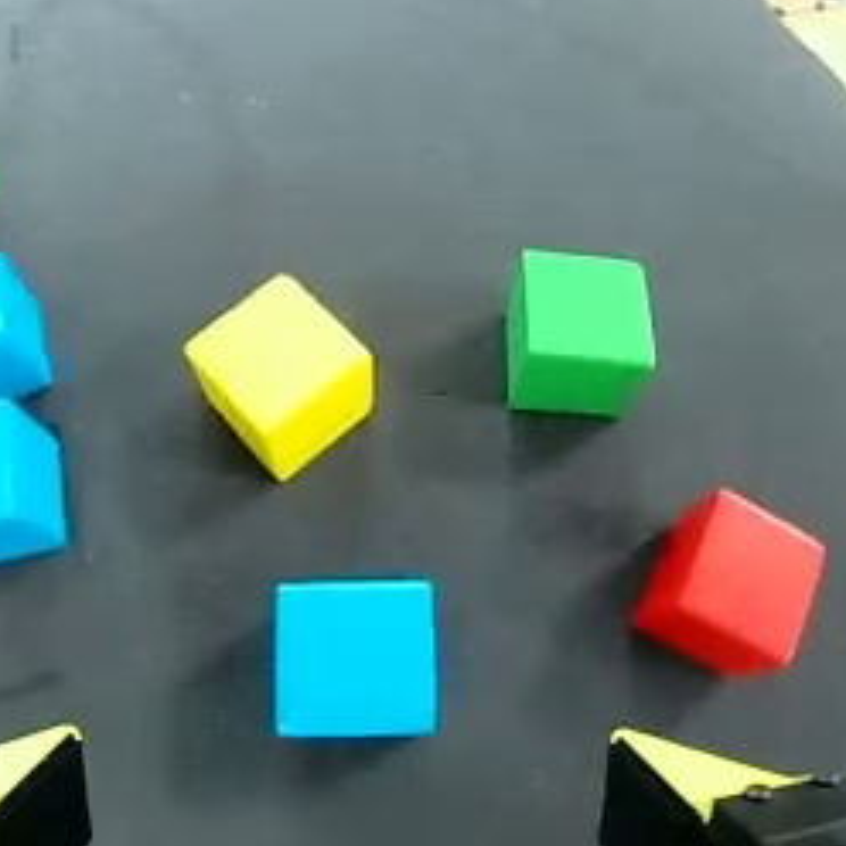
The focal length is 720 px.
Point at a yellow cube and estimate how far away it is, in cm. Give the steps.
Location: (278, 363)
Edges: (227, 418), (342, 326)
Size in pixels = √((342 − 227)² + (418 − 326)²) = 147 px
Physical size ≈ 3.2 cm
Distance from the camera = focal length × physical size / size in pixels = 720 × 3.2 / 147 = 15.7 cm
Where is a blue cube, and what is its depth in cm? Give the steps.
Location: (353, 636)
Edges: (278, 658), (434, 658)
Size in pixels = 434 − 278 = 156 px
Physical size ≈ 3.0 cm
Distance from the camera = focal length × physical size / size in pixels = 720 × 3.0 / 156 = 13.8 cm
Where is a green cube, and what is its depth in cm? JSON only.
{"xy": [578, 308], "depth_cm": 15.6}
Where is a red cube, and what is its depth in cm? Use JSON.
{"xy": [731, 591], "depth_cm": 13.3}
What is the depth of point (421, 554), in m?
0.17
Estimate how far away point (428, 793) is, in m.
0.15
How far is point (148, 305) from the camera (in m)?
0.20
